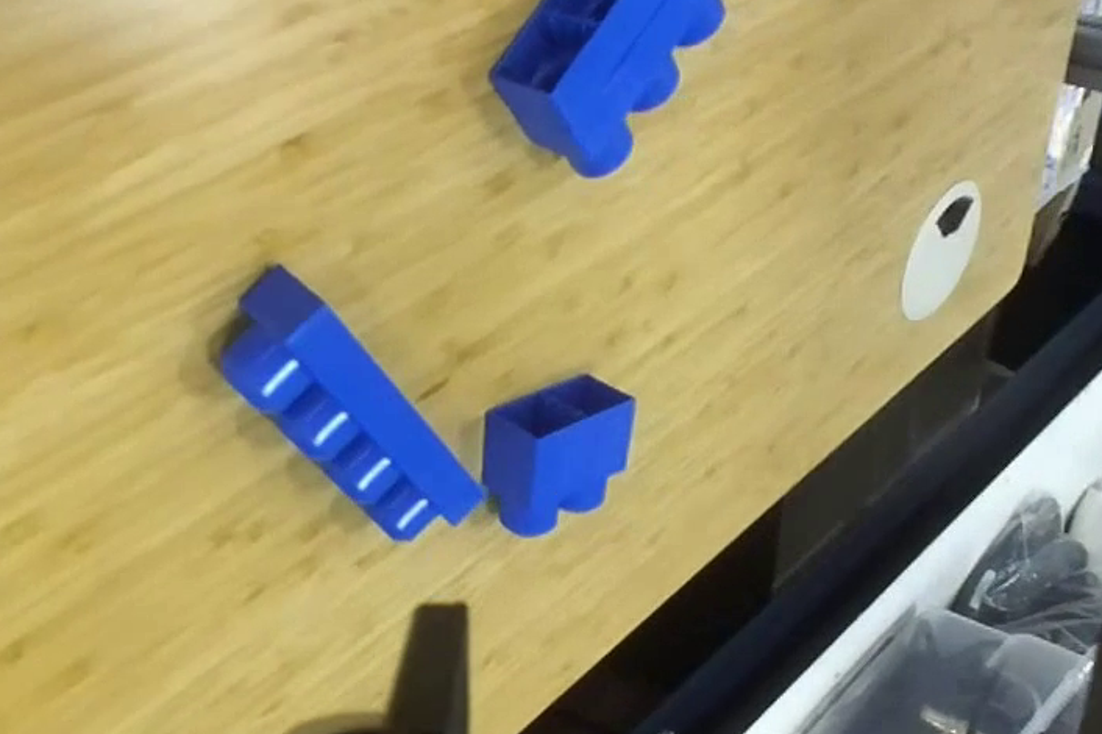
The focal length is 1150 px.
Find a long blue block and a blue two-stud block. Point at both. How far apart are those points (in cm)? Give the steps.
Long blue block: at (302, 369), depth: about 37.2 cm
Blue two-stud block: at (558, 431), depth: about 49.3 cm
Gap in the image plane: about 8.1 cm
Depth gap = 49.3 - 37.2 = 12.1 cm
Distance = sqrt(gap in the image plane^2 + depth gap^2) = sqrt(8.1^2 + 12.1^2) = 14.6 cm
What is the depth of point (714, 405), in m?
0.642
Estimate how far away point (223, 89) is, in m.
0.342
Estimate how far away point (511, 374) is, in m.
0.502
